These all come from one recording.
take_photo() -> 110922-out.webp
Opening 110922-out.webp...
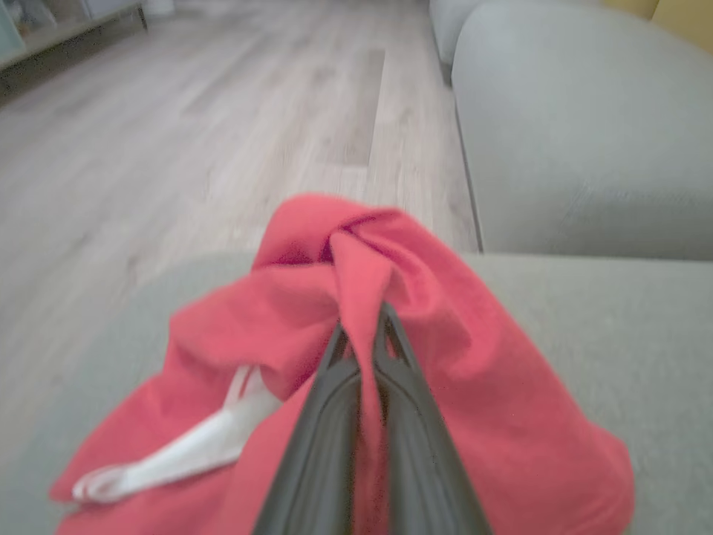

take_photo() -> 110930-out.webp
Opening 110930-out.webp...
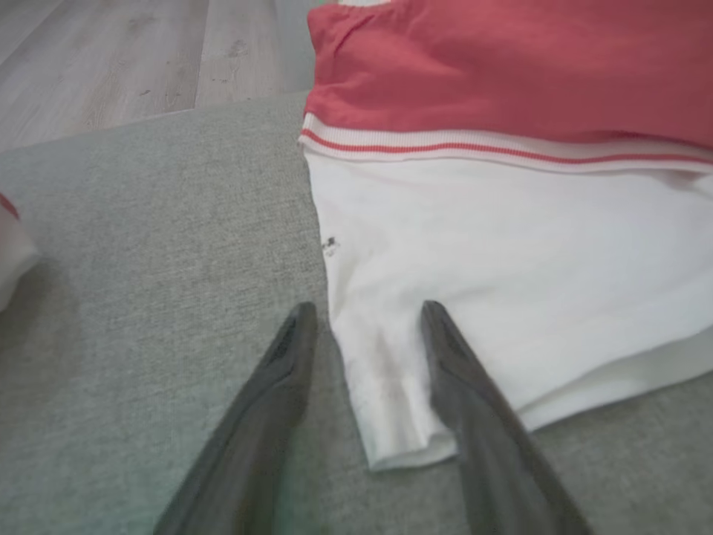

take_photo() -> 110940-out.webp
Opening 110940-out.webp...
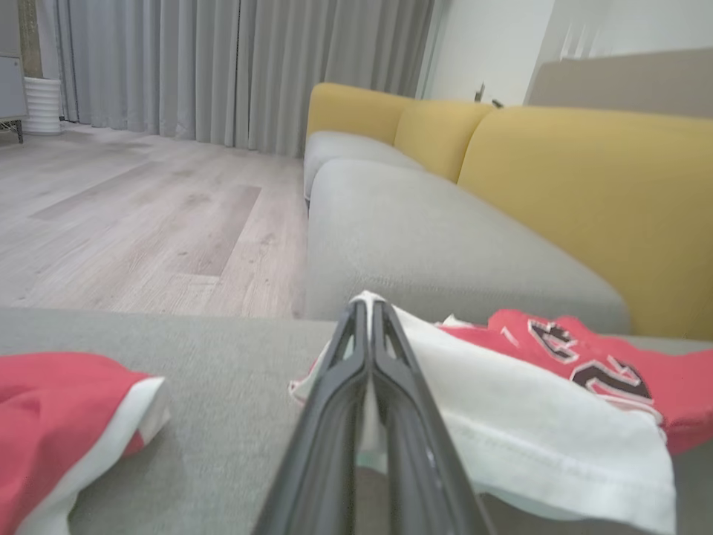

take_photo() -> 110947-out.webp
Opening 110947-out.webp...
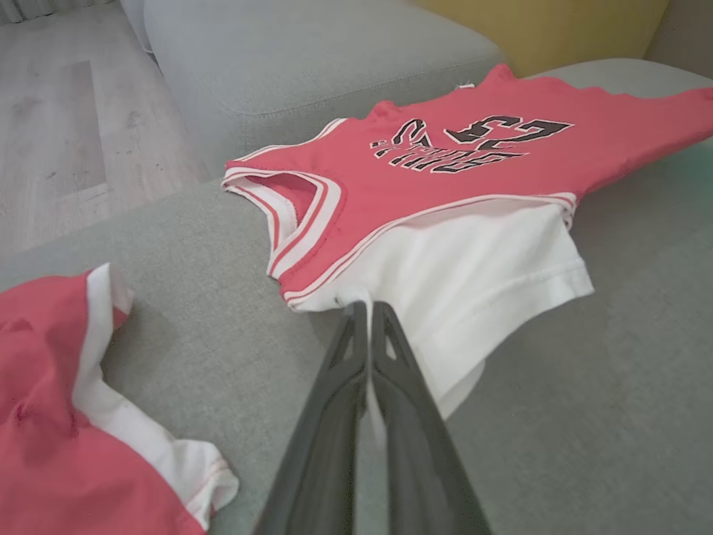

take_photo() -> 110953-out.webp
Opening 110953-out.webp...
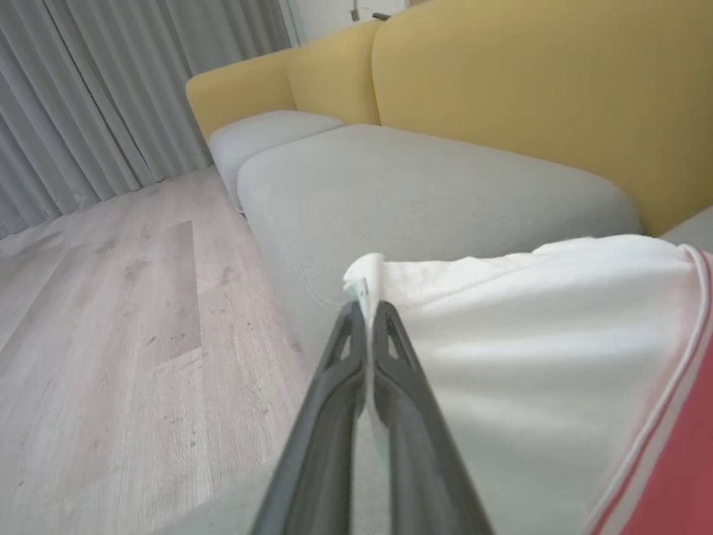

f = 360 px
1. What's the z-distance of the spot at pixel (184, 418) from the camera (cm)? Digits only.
80.5
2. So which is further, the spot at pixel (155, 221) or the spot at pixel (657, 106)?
spot at pixel (155, 221)
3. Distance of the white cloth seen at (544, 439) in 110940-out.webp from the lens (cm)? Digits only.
10.6
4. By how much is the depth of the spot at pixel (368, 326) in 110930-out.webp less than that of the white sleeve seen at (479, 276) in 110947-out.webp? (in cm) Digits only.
3.6
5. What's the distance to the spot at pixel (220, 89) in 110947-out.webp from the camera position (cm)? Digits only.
57.9
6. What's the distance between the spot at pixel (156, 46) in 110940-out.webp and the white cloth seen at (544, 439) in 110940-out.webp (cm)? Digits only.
379.0
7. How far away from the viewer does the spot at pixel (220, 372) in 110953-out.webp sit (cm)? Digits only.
90.9
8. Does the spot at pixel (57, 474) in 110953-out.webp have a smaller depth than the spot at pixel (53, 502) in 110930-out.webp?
no
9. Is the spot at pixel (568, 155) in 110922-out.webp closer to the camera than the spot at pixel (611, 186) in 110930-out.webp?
no
